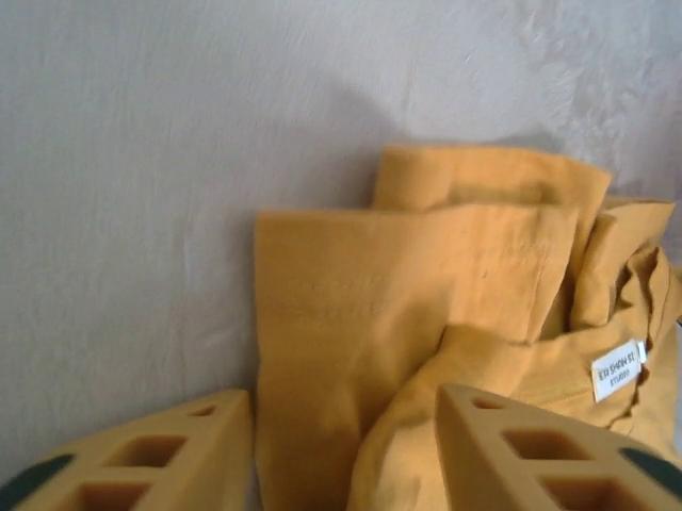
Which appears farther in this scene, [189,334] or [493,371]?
[493,371]

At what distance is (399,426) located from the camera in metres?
0.096

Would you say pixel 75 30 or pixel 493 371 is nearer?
pixel 75 30

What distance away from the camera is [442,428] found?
0.090m

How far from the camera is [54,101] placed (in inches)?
2.76

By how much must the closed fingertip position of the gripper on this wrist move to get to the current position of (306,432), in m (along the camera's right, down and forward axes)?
(-0.008, 0.008, 0.003)

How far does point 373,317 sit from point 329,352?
1.3cm

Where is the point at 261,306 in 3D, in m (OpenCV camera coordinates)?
(-0.016, 0.012, 0.091)

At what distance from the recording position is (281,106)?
0.097m

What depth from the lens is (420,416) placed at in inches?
3.94

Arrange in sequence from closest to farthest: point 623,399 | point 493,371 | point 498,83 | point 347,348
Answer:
1. point 347,348
2. point 493,371
3. point 498,83
4. point 623,399

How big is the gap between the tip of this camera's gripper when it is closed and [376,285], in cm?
2.8

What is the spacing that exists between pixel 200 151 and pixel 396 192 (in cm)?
4.6

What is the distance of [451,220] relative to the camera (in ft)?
0.374

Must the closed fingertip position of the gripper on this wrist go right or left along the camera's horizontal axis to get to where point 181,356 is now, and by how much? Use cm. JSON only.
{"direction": "left", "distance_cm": 3.4}

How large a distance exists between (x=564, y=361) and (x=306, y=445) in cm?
12.0

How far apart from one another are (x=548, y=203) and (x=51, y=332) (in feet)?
0.528

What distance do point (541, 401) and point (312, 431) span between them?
0.101 m

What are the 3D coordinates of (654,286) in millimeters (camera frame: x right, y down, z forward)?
(175, 19, 226)

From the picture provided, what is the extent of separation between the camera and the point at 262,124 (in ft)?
0.311

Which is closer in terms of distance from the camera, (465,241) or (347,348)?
(347,348)

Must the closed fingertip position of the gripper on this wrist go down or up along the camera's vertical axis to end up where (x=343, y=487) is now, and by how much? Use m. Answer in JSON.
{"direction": "down", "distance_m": 0.021}

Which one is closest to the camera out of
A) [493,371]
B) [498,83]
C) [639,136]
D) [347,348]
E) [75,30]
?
[75,30]

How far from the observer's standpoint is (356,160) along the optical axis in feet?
0.372

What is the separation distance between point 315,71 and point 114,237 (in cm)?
6.1

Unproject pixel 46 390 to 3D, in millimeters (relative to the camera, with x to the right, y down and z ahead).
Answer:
(-52, 24, 73)

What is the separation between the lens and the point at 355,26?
0.358 feet
